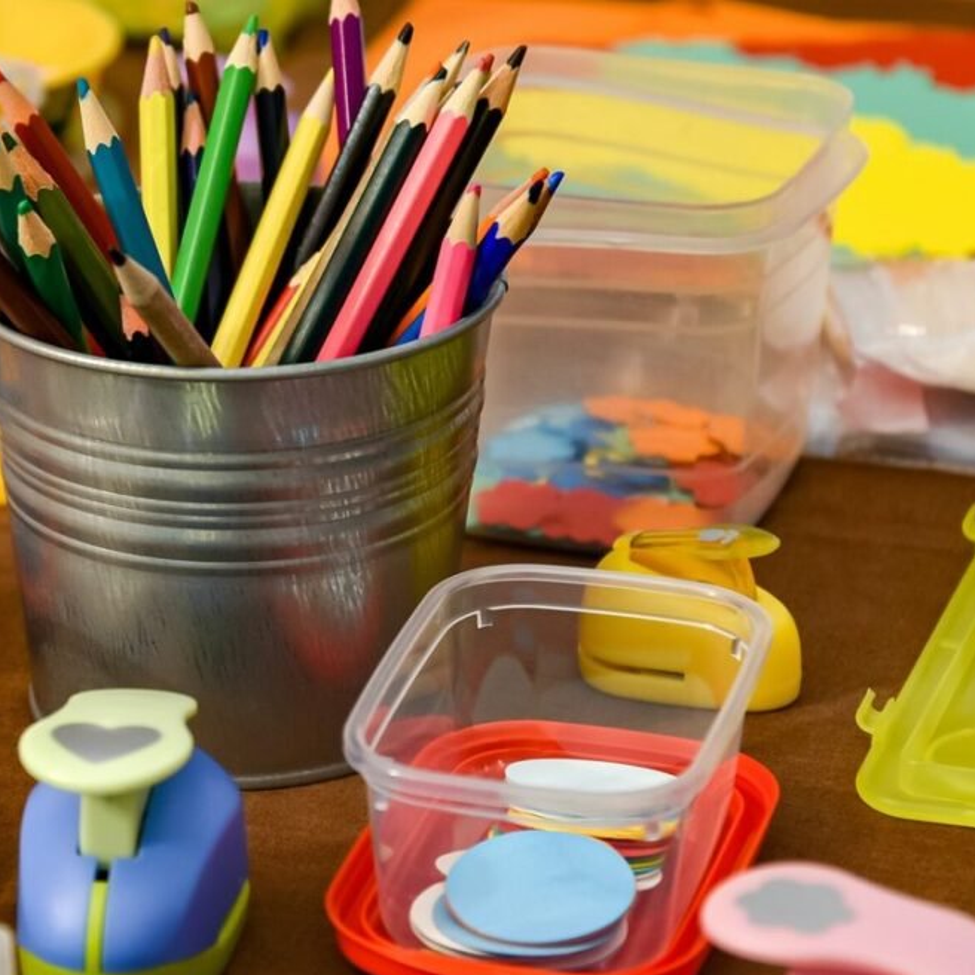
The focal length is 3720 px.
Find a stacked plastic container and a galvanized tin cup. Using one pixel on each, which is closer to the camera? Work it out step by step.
Stacked plastic container: at (659, 296), depth ≈ 93.1 cm
Galvanized tin cup: at (235, 529), depth ≈ 81.0 cm
Comparison: 81.0 < 93.1
Answer: galvanized tin cup
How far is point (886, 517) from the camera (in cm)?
95.5
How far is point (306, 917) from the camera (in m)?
0.794
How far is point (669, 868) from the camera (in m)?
0.772
